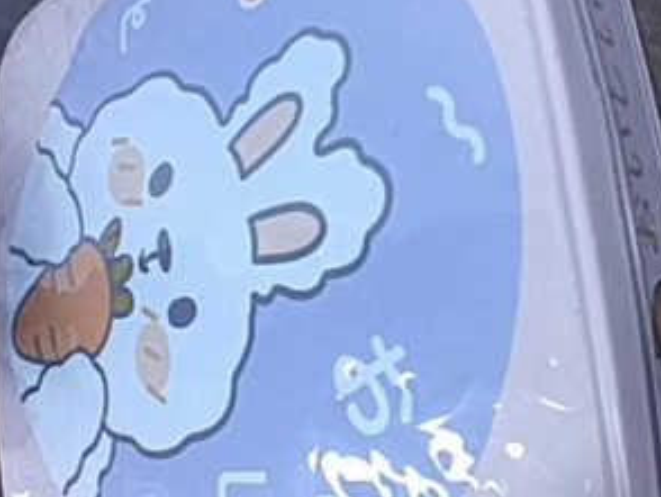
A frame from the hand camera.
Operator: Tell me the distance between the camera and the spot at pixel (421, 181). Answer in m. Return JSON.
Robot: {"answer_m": 0.13}
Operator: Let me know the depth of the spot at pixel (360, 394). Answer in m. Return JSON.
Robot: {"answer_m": 0.13}
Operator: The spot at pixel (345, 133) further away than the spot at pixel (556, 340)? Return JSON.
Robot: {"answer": true}
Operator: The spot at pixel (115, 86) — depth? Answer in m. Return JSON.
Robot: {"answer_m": 0.19}
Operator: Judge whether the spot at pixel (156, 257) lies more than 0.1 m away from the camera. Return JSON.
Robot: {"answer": true}
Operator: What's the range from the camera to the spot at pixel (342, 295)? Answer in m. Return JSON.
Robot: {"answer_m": 0.14}
